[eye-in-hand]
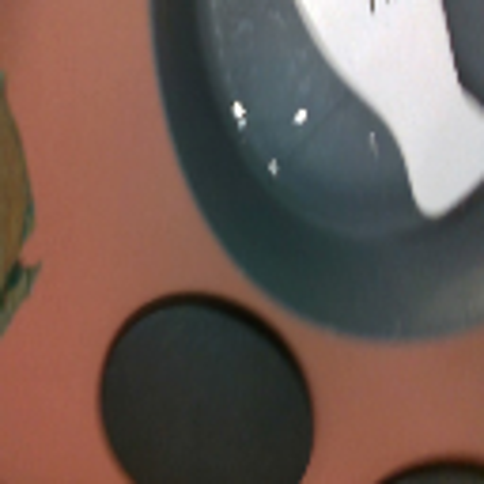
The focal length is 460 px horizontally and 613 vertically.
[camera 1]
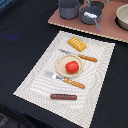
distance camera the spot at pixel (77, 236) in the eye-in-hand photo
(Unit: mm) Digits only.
186
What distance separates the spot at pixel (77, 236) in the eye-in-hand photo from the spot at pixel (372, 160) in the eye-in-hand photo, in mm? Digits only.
117
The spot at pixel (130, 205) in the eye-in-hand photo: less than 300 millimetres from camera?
yes
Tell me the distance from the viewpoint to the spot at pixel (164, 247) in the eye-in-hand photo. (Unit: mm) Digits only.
188
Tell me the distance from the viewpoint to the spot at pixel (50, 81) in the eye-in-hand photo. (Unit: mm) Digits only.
169
